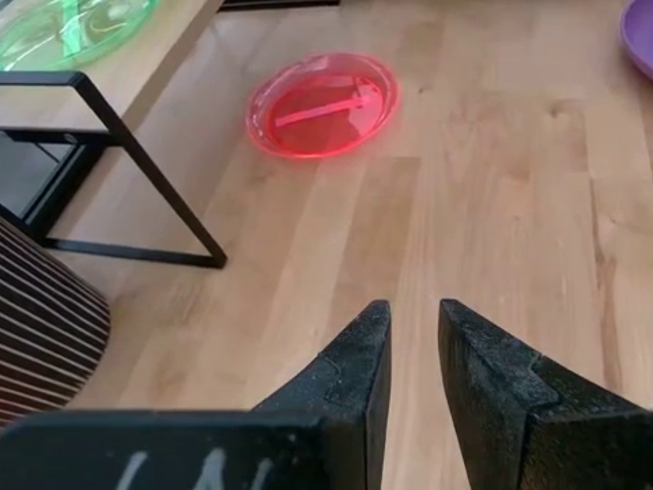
up-down alignment to the pink-red plate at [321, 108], tool frame	1.5 inches up
L/R of the pink-red plate w.r.t. gripper	Left
forward gap from the fingertips along the gripper's pointing direction to the pink-red plate	15.0 inches
